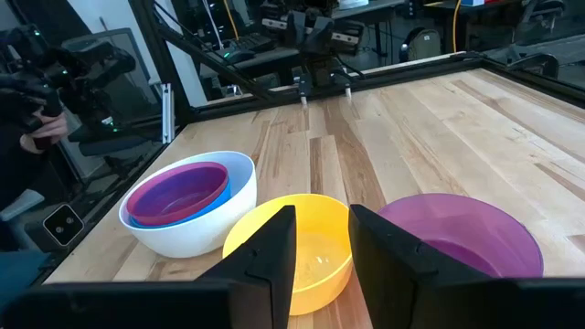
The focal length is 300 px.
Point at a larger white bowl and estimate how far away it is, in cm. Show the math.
Pixel: (189, 238)
Edges: (131, 232), (255, 180)
Size in pixels = sqrt((255 - 131)**2 + (232 - 180)**2) = 134 px
Actual size ~ 13.3 cm
Depth = focal length * actual size / size in pixels = 300 * 13.3 / 134 = 29.8 cm
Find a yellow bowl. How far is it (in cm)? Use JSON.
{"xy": [324, 249], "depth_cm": 28.8}
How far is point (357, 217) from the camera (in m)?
0.094
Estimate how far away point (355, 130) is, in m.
0.528
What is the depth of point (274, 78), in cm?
106.3
